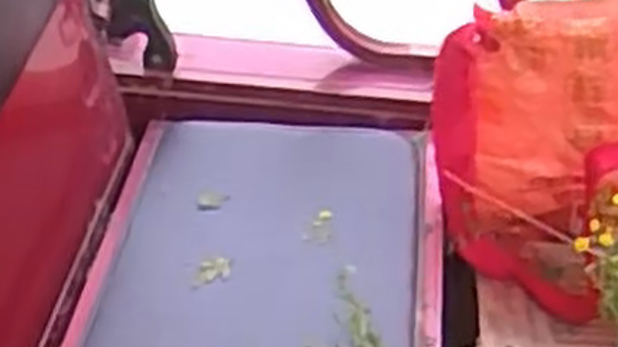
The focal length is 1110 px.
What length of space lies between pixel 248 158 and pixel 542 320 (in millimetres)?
327

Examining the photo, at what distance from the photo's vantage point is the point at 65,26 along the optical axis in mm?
1052

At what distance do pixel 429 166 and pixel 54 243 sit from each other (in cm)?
38.1

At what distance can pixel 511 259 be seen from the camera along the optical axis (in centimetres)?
111.6

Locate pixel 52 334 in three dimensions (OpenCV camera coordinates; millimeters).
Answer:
(-225, 142, 961)

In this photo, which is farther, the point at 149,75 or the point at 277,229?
the point at 149,75

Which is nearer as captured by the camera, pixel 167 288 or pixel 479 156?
pixel 167 288

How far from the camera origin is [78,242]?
42.09 inches

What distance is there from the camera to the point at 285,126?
1157mm

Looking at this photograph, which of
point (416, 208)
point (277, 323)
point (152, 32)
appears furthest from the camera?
point (152, 32)

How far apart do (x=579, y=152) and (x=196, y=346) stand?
1.305 ft

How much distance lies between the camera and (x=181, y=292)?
0.966m

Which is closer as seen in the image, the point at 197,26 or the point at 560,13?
the point at 560,13

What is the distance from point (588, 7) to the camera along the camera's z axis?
958 millimetres

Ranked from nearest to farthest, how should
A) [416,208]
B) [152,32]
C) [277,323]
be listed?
[277,323] → [416,208] → [152,32]

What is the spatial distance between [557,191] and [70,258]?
1.550ft

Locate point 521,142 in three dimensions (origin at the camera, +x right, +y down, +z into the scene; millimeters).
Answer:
(198, -29, 1050)

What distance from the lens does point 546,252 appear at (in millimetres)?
1161

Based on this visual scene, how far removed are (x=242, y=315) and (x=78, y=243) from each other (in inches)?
8.26

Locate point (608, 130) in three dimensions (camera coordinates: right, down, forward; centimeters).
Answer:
(26.9, -3.9, 101.7)

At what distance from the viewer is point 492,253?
3.640 feet

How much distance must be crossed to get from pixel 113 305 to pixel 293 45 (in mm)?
417

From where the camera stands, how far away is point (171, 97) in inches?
47.15
